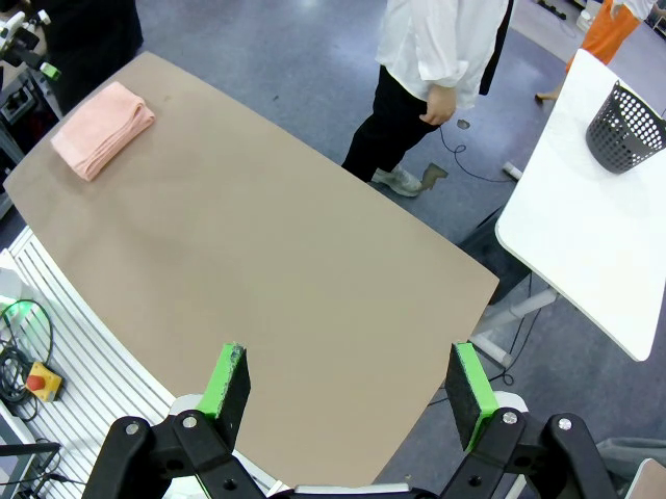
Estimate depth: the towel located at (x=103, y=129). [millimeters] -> 794 millimeters
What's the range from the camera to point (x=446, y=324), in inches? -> 28.8 inches
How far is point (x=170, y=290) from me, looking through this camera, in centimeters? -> 70.7 centimeters
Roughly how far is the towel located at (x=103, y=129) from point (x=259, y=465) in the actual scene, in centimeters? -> 85.9 centimeters
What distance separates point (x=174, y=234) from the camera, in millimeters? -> 748 millimeters
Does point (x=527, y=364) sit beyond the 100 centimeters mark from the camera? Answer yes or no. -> Yes
